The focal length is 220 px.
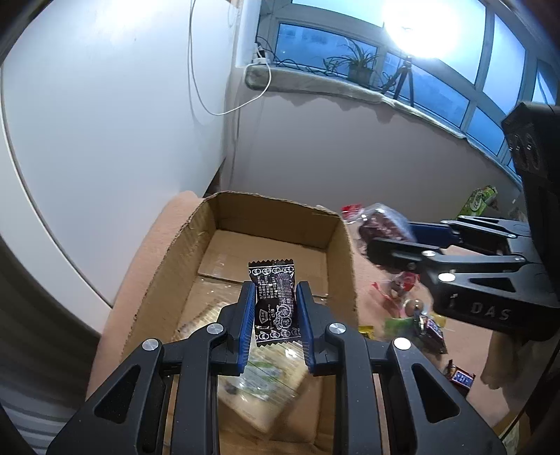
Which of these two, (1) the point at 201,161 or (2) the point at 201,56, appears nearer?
(2) the point at 201,56

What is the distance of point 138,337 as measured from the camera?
130 mm

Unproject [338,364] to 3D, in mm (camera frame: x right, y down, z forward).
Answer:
(22, 47, 64)

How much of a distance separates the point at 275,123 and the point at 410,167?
0.519 meters

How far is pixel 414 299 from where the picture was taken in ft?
0.792

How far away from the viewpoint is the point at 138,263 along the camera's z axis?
24.6 centimetres

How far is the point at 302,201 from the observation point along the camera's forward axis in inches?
32.72

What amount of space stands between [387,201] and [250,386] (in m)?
0.848

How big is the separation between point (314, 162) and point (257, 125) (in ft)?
0.756

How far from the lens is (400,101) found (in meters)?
0.566

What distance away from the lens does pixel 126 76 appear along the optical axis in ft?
0.479

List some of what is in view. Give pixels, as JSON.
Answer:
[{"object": "blue dusk window", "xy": [315, 40]}, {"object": "lamp", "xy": [418, 26]}]

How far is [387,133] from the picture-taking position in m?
0.601

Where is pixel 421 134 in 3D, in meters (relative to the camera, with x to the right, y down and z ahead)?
(0.515, -0.348, 0.574)

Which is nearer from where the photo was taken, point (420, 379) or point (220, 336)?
point (420, 379)

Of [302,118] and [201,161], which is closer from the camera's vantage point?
[201,161]

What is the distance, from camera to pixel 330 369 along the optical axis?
6.6cm

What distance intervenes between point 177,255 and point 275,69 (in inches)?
23.37
